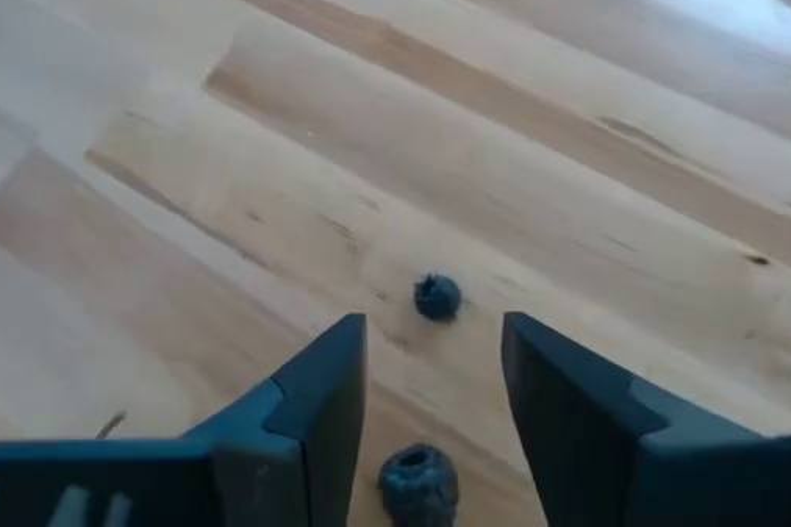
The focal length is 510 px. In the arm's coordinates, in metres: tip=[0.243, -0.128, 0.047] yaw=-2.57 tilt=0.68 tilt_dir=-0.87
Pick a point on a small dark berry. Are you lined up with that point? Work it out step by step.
Small dark berry: pixel (419, 485)
Where the gripper would land if it went straight down: (443, 361)
Gap right in the picture ≈ -0.007 m
Gap up in the picture ≈ -0.035 m
Picture right, in the arm's axes = (cos(yaw), sin(yaw)) = (cos(-2.57), sin(-2.57)) = (-0.841, -0.541)
Picture up, in the arm's axes = (-sin(yaw), cos(yaw)) = (0.541, -0.841)
Move = gap right · picture right + gap up · picture up = -0.007 · (-0.841, -0.541) + (-0.035) · (0.541, -0.841) = (-0.013, 0.033) m
Goal = tip + move = (0.243, -0.128) + (-0.013, 0.033) = (0.230, -0.095) m
Distance to move = √((-0.013)² + 0.033²) = 0.035 m
Lined up (within 0.02 m)? 0.035 ≥ 0.02, so no
